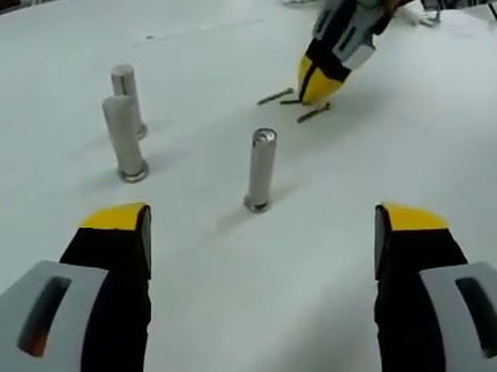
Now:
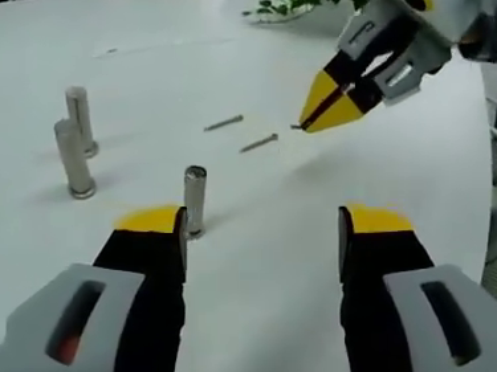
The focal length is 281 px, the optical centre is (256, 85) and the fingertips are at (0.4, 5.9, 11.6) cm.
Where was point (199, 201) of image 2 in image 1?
[268, 168]
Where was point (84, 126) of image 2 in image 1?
[133, 106]
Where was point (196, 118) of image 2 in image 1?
[245, 94]
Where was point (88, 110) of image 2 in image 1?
[135, 89]
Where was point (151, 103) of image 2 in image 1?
[198, 83]
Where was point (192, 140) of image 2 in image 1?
[247, 115]
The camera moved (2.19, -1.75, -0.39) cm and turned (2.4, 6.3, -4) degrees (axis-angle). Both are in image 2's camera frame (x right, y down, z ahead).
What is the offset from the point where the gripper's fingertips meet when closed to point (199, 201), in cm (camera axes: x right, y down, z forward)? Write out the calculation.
Same point in image 1: (268, 168)
Lens distortion: too large to triangulate
Estimated depth ≈ 16.8 cm
Right of the camera ≈ -3.7 cm
Down from the camera ≈ 7.5 cm
Offset = (right, down, depth) − fingertips = (-3.7, 7.5, 16.8) − (0.4, 5.9, 11.6) = (-4.1, 1.6, 5.2) cm
Between the fingers? no
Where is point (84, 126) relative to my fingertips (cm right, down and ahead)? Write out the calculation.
Same point in image 1: (133, 106)
Lens distortion: too large to triangulate
Estimated depth ≈ 21.2 cm
Right of the camera ≈ -15.2 cm
Down from the camera ≈ 3.6 cm
Offset = (right, down, depth) − fingertips = (-15.2, 3.6, 21.2) − (0.4, 5.9, 11.6) = (-15.6, -2.3, 9.6) cm
Between the fingers? no
